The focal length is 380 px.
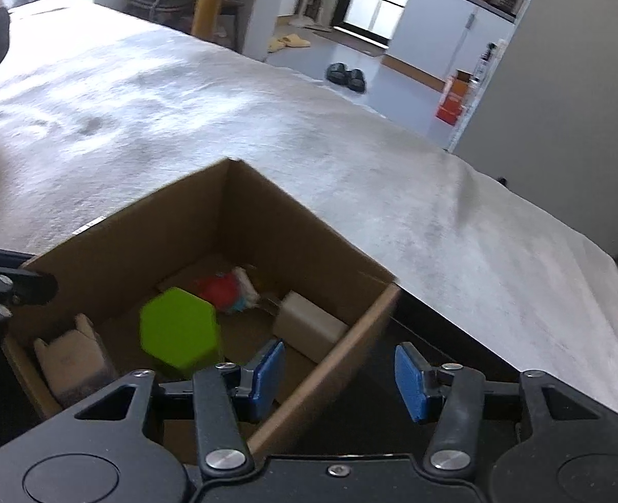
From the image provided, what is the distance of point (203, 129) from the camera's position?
1.618 feet

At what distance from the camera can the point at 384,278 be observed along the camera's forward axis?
230 mm

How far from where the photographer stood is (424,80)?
240.1 centimetres

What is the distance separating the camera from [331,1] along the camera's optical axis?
2.706m

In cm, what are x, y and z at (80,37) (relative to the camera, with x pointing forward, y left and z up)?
(66.8, 54.2, 49.3)

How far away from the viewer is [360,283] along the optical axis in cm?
24.4

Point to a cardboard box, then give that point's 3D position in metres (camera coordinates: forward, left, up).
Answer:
(124, 248), at (0.228, 0.121, 0.002)

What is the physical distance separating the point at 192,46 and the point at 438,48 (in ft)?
6.953

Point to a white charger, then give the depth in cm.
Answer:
(308, 325), 25.8 cm

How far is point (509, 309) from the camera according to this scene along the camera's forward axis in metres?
0.389

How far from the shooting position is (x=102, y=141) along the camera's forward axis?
41.4 cm

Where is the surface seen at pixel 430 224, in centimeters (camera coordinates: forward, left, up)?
(47.1, -15.5, 3.5)

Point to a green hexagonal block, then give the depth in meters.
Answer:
(178, 330), 0.216 meters

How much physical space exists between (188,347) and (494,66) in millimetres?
1507

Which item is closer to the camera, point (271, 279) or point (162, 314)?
point (162, 314)

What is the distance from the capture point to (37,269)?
171 millimetres

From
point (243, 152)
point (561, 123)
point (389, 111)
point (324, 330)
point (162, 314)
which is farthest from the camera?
point (389, 111)

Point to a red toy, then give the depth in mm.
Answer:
(221, 291), 268 mm

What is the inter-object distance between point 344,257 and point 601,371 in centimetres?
37.2

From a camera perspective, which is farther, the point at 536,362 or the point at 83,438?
the point at 536,362

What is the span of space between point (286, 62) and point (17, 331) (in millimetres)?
2148
